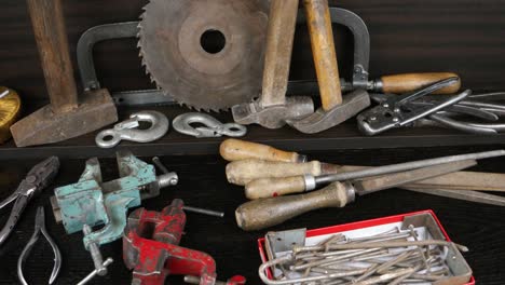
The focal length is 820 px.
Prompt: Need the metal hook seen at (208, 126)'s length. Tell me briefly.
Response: close to 8.6 cm

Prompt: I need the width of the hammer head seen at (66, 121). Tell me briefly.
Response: 4.4 cm wide.

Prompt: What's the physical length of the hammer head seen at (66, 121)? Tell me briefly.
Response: About 12.1 cm, I think.

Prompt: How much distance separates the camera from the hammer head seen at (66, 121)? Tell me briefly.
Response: About 93.2 cm from the camera.

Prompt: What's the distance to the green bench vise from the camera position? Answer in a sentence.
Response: I'd say 83.9 cm.

